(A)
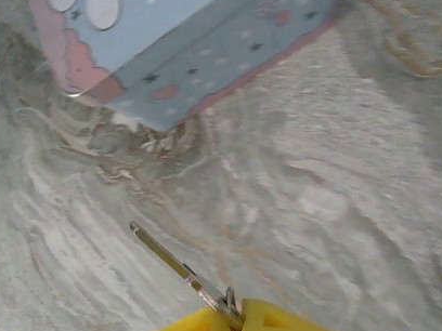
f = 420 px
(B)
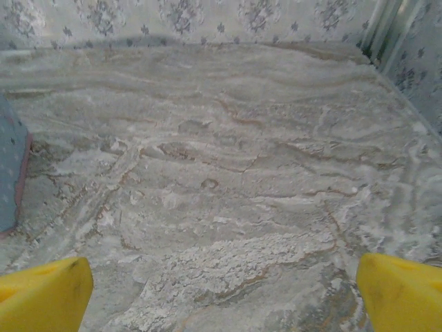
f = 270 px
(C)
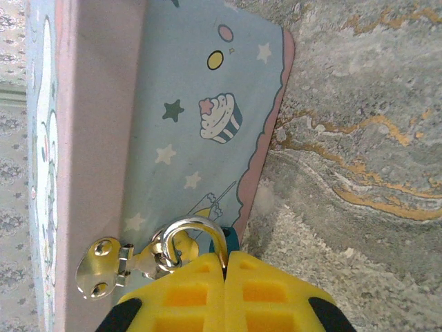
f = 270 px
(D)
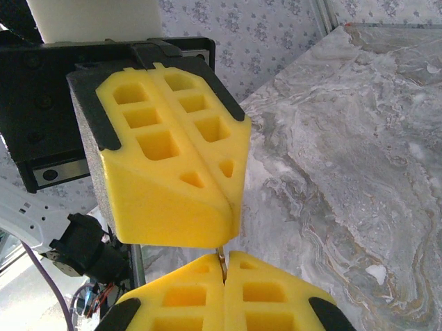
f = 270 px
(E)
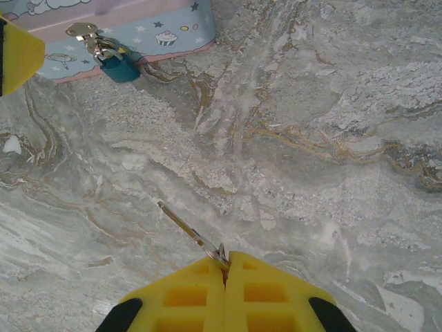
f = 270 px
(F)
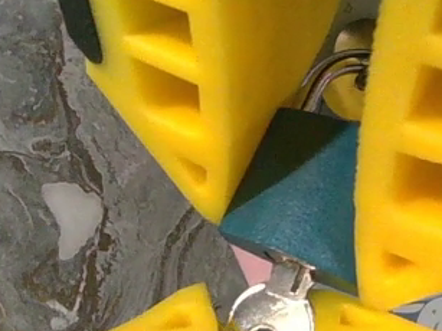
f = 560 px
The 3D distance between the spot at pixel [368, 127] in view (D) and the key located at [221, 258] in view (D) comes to 0.422 m.
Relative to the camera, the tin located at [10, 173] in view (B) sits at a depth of 0.216 m.
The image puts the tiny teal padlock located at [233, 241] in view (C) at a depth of 0.097 m.
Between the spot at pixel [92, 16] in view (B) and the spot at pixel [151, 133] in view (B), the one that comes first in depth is the spot at pixel [151, 133] in view (B).
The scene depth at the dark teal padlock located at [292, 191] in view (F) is 0.092 m.
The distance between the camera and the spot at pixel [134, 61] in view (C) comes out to 0.061 m.
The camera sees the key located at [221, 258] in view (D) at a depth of 0.086 m.
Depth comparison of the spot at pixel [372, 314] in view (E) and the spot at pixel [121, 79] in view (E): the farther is the spot at pixel [121, 79] in view (E).
